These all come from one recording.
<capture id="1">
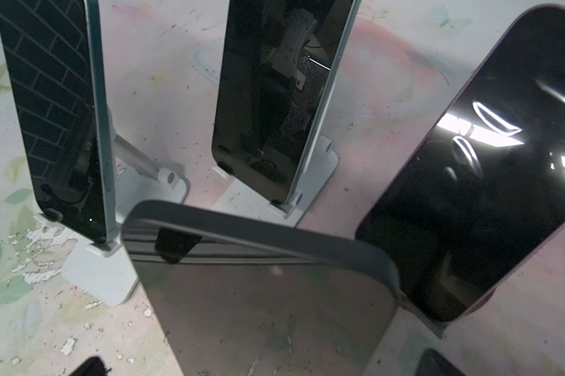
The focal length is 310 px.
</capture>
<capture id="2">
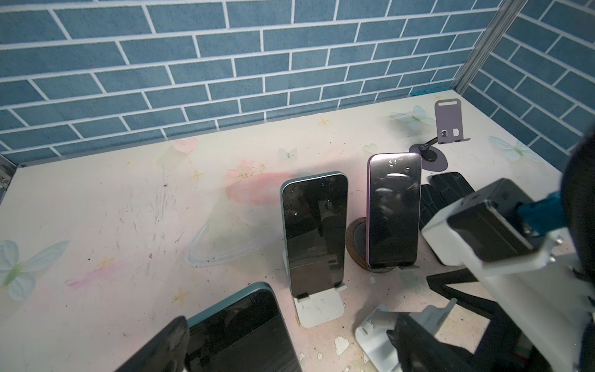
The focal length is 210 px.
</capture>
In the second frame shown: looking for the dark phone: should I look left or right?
Right
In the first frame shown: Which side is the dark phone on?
Left
